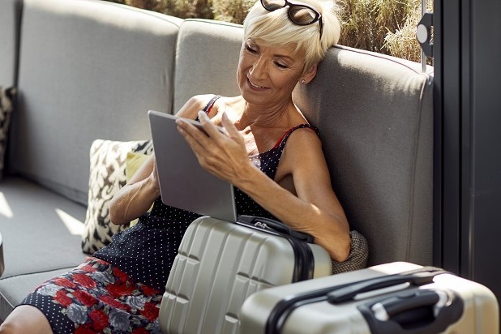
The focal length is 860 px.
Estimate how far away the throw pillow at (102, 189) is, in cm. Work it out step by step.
Opposite edges: (102, 139), (92, 254)
Actual span ≈ 37.5 cm
Span in pixels = √((102 - 92)² + (254 - 139)²) = 115 px
Distance = focal length × actual span / span in pixels = 860 × 37.5 / 115 = 280.4 cm
